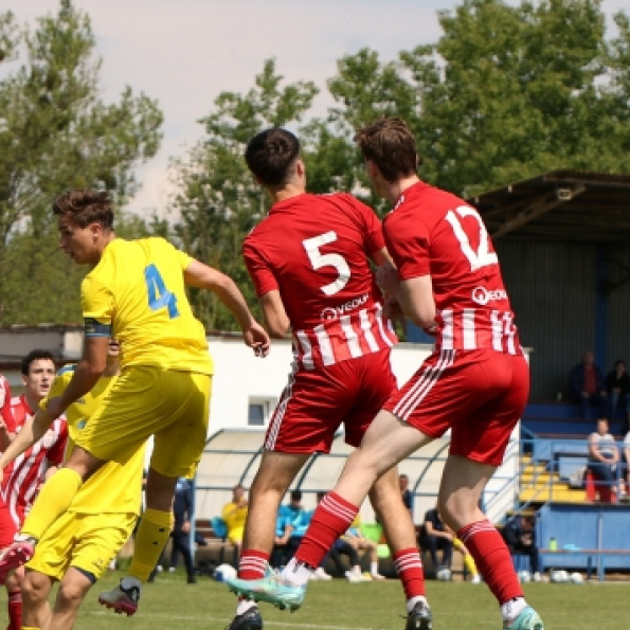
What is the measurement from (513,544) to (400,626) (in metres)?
12.2

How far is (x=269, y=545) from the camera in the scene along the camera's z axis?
28.7 ft

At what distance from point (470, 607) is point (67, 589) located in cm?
1284

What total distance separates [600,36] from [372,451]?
195 ft

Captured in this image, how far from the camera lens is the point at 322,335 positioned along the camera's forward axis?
29.0 feet

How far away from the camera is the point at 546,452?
35055 mm

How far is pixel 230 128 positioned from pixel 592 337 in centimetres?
2591

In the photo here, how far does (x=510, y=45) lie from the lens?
65538 millimetres

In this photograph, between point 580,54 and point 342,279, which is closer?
point 342,279

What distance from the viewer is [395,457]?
27.9ft

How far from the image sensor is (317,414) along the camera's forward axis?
8856 millimetres

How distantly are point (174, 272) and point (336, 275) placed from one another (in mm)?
1144

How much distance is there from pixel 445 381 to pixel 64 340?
26.0m

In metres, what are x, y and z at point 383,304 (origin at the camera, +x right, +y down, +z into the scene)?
(0.35, -0.05, 9.09)

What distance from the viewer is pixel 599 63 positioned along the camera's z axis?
6635cm

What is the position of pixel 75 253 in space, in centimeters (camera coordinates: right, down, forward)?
(-131, -34, 969)

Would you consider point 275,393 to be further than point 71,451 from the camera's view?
Yes

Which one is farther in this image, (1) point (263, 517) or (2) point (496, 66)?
(2) point (496, 66)

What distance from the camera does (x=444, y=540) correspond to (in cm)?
2961

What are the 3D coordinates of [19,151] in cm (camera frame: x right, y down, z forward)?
(-1010, -558, 6039)

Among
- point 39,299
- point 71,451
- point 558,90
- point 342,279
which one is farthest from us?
point 558,90

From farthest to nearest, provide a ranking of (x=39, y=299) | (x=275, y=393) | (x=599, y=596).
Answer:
(x=39, y=299) > (x=275, y=393) > (x=599, y=596)

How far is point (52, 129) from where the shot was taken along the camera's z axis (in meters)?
61.6
